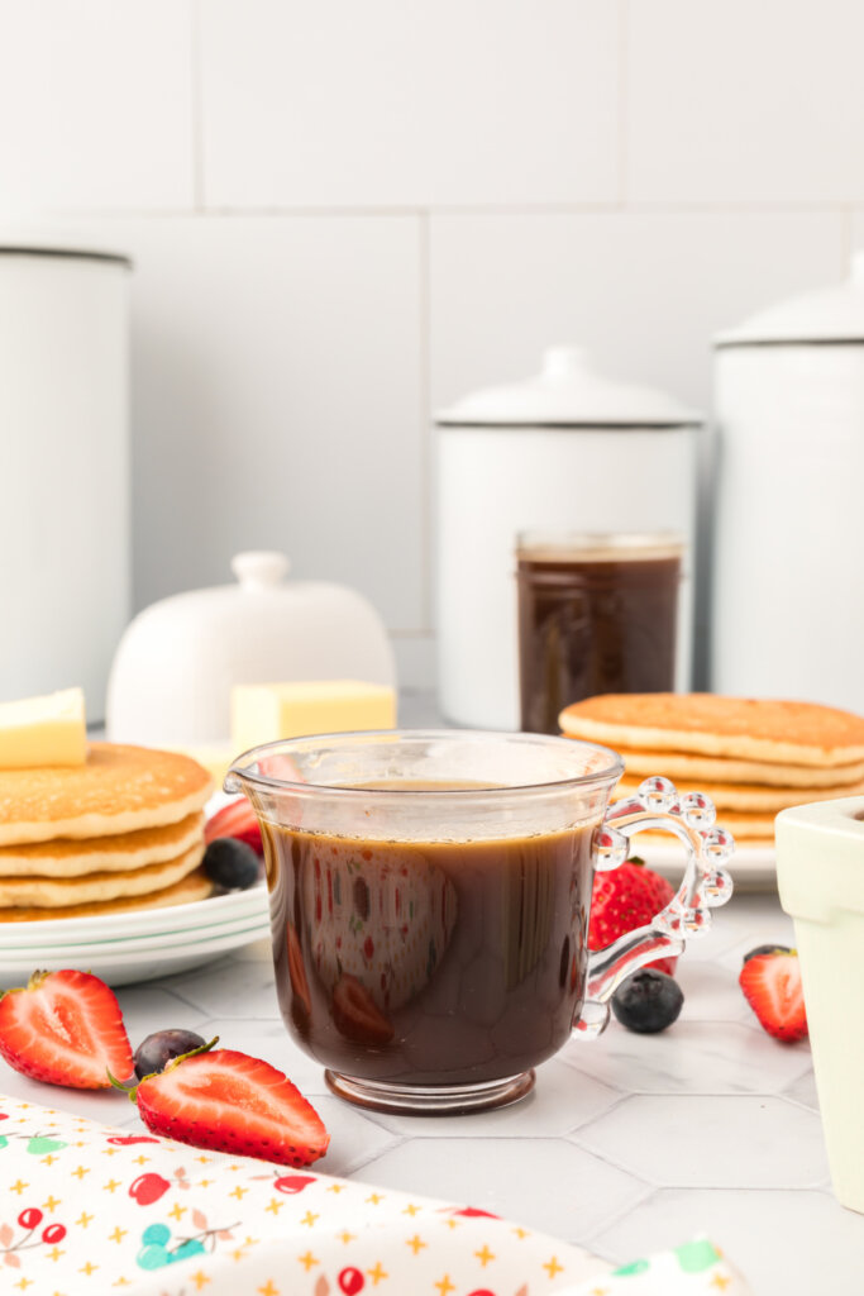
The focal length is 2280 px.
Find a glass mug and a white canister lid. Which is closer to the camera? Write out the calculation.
Glass mug: pixel (454, 901), depth ≈ 55.1 cm
White canister lid: pixel (571, 400), depth ≈ 92.1 cm
Depths: 55.1 < 92.1
Closer to the camera: glass mug
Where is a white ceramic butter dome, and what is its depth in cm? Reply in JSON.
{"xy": [238, 651], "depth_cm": 88.8}
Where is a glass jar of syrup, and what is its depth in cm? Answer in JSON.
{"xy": [595, 616], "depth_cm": 80.9}
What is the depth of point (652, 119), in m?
1.043
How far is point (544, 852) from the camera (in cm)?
55.6
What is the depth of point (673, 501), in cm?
94.9
